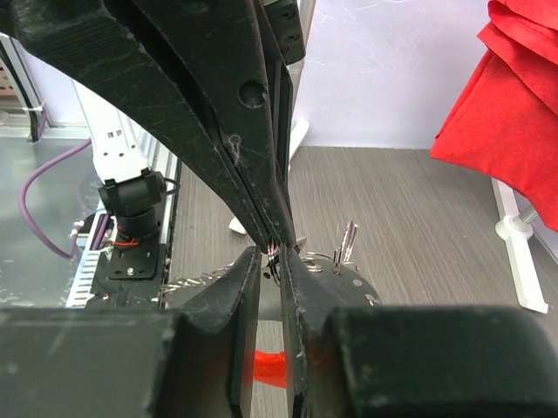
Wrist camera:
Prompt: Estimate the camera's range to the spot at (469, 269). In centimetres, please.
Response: 60.2

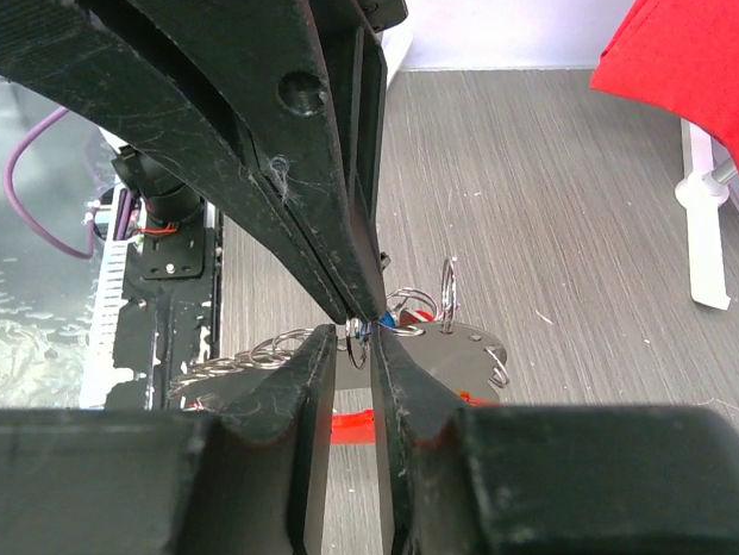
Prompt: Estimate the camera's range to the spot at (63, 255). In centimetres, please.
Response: 53.4

